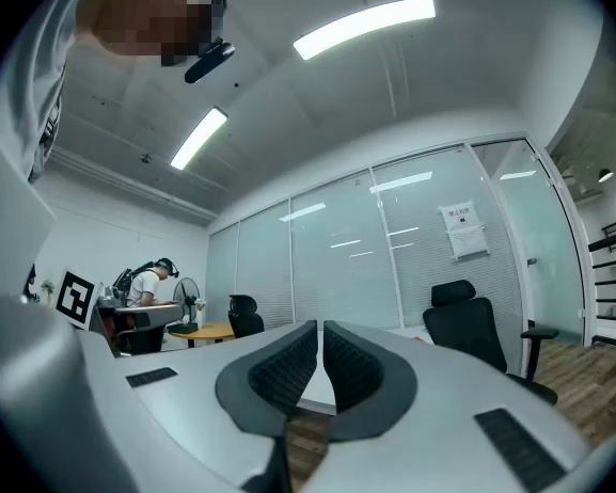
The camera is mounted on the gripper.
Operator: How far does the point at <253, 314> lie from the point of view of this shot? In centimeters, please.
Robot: Estimated at 128.2 cm.
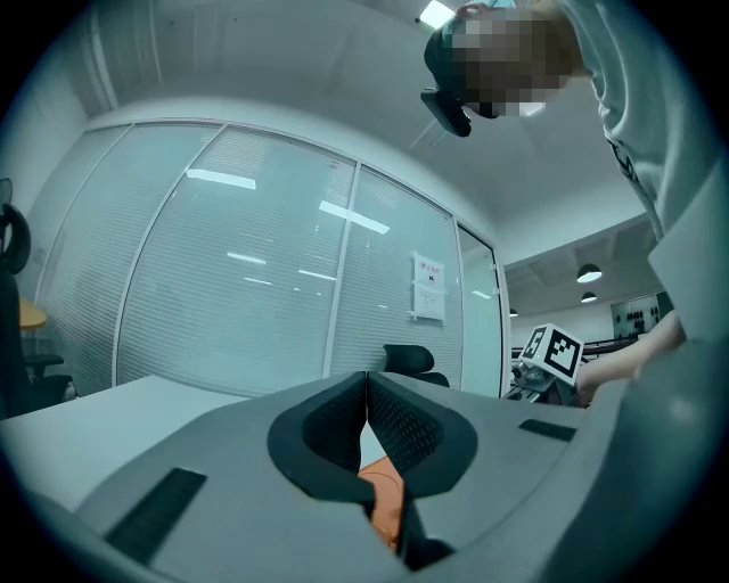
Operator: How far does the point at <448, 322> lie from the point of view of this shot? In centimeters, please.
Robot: Estimated at 133.1 cm.
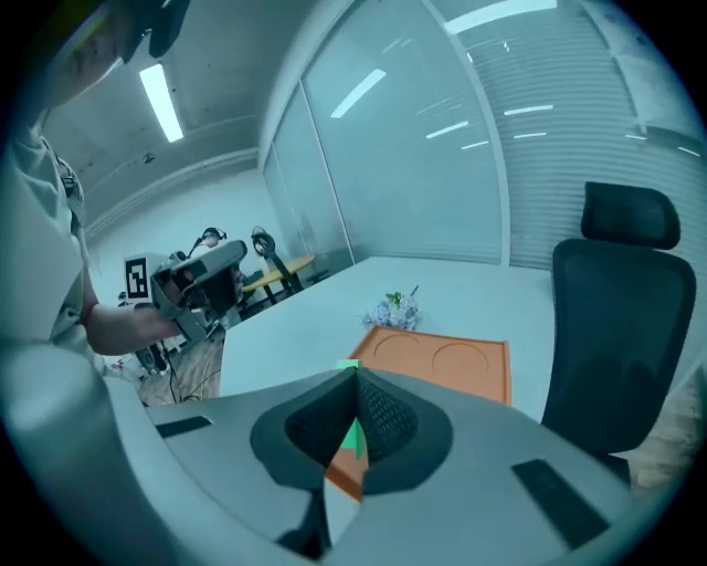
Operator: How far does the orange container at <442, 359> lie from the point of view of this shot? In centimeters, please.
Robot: Estimated at 21.9 cm.
